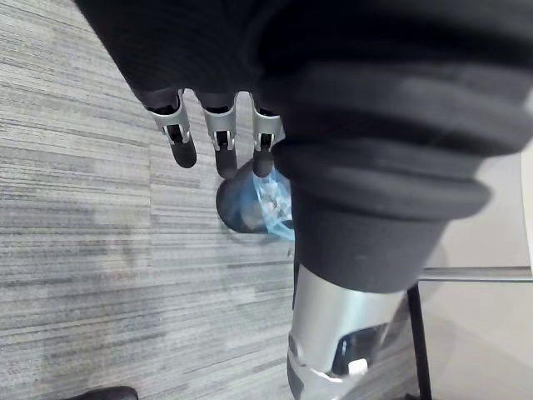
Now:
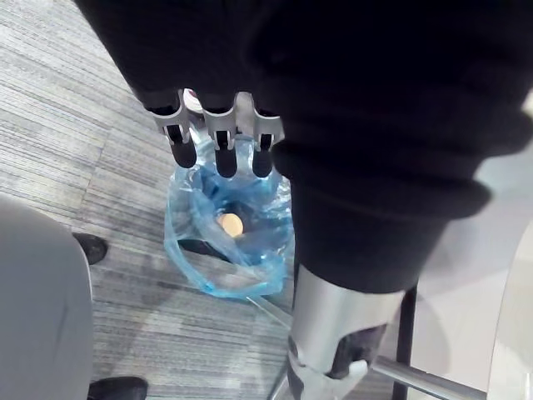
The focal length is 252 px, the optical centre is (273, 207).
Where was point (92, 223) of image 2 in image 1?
[165, 232]
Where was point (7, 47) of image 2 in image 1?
[31, 89]
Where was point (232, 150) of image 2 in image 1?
on the gripper
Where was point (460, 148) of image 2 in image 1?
on the gripper
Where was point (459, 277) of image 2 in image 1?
hidden
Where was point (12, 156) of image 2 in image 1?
[81, 193]
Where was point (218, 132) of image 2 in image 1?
on the gripper
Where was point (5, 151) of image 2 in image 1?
[73, 190]
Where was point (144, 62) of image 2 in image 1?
on the gripper
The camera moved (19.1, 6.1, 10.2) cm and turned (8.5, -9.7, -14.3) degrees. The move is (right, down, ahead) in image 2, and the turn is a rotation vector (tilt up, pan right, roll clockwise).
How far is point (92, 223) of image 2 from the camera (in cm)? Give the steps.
Match in image 1: (165, 232)
Lens distortion: small
With the camera's turn undone = (165, 232) rotated by (-8.5, 9.7, 14.3) degrees = (204, 246)
Shift in x = 204 - 92 = 112 px
Pixels from centre = 204 - 273 = -69 px
Depth = (focal length * move right - pixels from centre * move ahead) / shift = (252 * 19.1 - (-69) * 10.2) / 112 = (4813.2 - (-703.8)) / 112 = 5517 / 112 = 49.3 cm
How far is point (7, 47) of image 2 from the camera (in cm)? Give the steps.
Match in image 1: (31, 89)
Lens distortion: too large to triangulate
Depth by eye ≈ 45.4 cm
